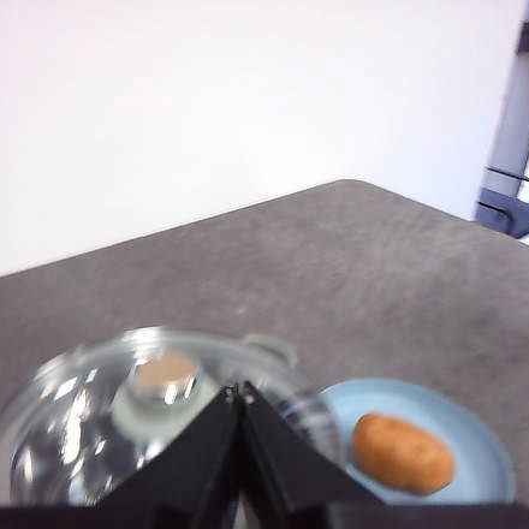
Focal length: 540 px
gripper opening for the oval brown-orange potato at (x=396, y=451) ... 59mm
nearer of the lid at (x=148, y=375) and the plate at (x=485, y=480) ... the lid
